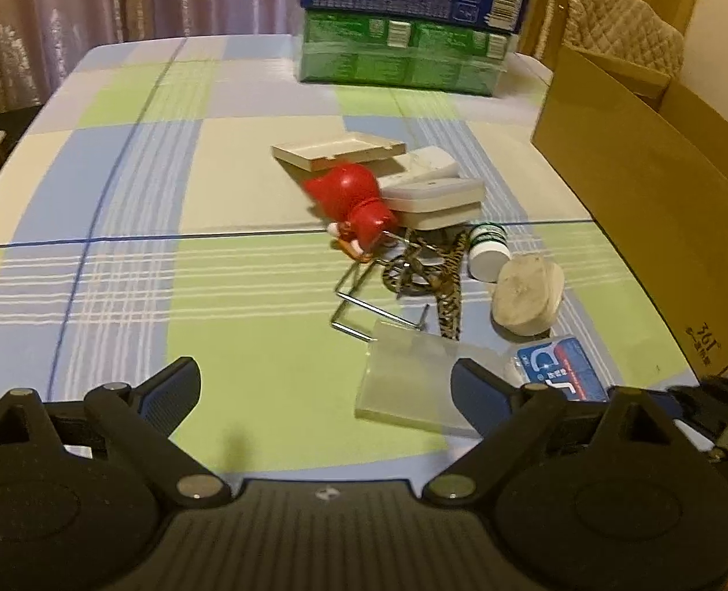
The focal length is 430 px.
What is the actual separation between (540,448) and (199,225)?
28.3cm

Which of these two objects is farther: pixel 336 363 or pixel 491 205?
pixel 491 205

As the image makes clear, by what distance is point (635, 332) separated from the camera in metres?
0.295

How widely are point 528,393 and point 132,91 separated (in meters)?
0.513

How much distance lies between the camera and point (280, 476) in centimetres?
20.0

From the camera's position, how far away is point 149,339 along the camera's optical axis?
0.234 metres

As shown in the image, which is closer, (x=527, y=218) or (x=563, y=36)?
(x=527, y=218)

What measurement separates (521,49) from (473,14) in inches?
13.56

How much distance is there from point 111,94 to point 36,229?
233 mm

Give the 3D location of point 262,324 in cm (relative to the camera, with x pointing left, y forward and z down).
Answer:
(6.1, 25.6, 1.8)

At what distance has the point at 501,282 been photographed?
0.916ft

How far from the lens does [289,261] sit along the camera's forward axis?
0.291m

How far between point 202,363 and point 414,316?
13.4cm

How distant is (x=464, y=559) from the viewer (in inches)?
1.92

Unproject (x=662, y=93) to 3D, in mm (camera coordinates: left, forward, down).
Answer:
(-405, 425, -252)

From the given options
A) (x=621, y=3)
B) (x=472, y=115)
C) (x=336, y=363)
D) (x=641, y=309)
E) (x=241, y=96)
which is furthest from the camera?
(x=621, y=3)

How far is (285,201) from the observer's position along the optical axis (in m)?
0.329

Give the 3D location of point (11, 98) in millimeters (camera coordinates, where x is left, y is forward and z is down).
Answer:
(1304, 1080, -711)

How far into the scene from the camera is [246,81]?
17.85 inches

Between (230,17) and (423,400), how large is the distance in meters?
1.409

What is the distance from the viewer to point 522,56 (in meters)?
0.681

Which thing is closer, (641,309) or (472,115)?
(641,309)

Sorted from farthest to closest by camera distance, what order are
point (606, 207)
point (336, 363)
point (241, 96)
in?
1. point (241, 96)
2. point (606, 207)
3. point (336, 363)
